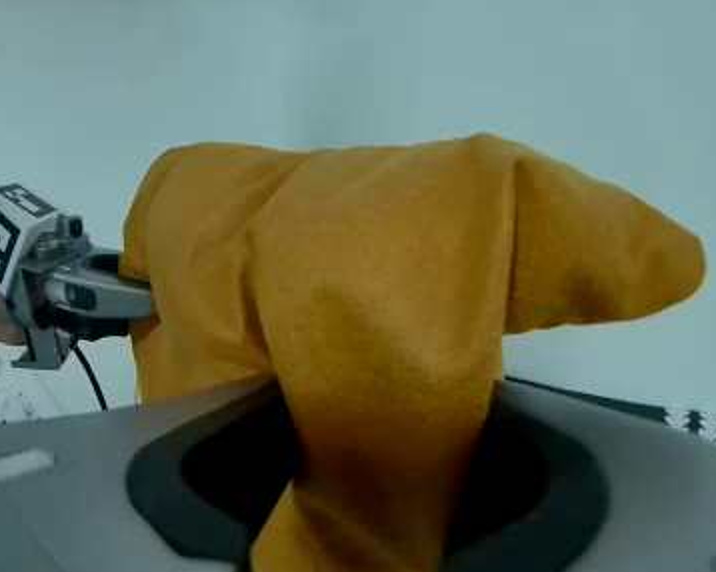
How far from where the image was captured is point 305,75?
0.69 m

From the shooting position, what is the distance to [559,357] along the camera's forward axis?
633 mm

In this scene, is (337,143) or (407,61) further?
(337,143)

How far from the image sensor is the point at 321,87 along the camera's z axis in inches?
26.60

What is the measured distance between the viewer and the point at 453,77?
1.558 ft

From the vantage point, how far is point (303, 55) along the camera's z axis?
655mm

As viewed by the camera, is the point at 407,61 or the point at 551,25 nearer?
the point at 551,25

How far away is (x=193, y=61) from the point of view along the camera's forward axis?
931mm

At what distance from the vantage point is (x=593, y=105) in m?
0.35

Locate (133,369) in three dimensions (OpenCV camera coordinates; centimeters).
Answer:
(-111.4, 45.0, 133.2)

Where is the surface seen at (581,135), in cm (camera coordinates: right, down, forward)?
(37.9, -24.1, 39.2)

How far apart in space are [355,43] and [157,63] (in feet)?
4.26

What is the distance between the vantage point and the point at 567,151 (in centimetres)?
42.1

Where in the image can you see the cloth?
(365, 485)

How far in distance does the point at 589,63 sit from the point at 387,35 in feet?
1.34

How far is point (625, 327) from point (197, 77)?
5.221 ft

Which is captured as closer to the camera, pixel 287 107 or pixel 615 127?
pixel 615 127

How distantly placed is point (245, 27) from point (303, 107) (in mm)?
366
